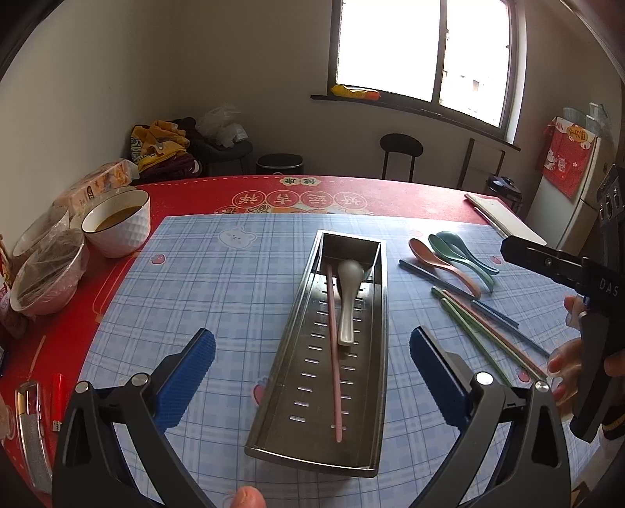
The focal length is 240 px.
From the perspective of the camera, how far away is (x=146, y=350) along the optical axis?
0.702 ft

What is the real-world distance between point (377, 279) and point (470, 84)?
5.722ft

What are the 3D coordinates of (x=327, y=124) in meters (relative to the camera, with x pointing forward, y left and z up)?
(1.124, -0.089, 0.713)

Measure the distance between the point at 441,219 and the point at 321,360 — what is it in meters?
0.42

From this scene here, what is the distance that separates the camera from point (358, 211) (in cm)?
47.2

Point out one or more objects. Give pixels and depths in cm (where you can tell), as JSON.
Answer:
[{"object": "blue plaid mat", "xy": [219, 288], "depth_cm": 29.5}, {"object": "pink chopstick", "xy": [333, 351], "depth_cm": 23.4}, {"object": "white spoon", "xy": [347, 297], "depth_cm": 28.6}, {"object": "white bowl", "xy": [117, 223]}, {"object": "steel tray", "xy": [375, 312]}]

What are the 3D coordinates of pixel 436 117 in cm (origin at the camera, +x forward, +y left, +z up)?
(108.7, -74.1, 83.6)

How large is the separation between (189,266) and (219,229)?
10.0 cm

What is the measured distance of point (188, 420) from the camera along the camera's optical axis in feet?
0.54

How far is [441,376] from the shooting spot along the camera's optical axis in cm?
7.4

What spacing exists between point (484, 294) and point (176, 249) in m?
0.50

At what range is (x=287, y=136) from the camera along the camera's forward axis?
1.15 metres

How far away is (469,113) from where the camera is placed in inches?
46.17

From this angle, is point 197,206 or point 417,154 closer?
point 197,206

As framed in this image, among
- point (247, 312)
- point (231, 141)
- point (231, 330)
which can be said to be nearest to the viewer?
point (231, 330)

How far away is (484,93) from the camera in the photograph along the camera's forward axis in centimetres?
105.2

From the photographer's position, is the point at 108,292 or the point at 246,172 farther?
the point at 246,172

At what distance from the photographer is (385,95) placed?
3.646 feet
